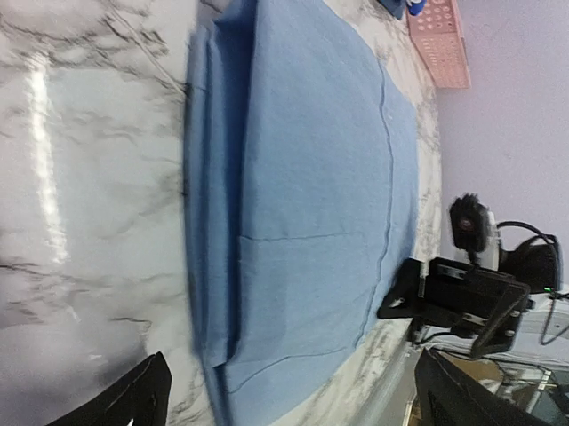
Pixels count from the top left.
Please state the horizontal and vertical adjustment that aligns the gripper's axis with the blue cloth at 300,160.
Options: right 0.003 metres, then down 0.058 metres | right 0.003 metres, then up 0.058 metres
right 0.003 metres, then up 0.058 metres
How far does the TCP still need to travel forward to reach the level of the blue cloth at 300,160?
Options: 0.007 metres | 0.061 metres | 0.014 metres | 0.029 metres
0.061 metres
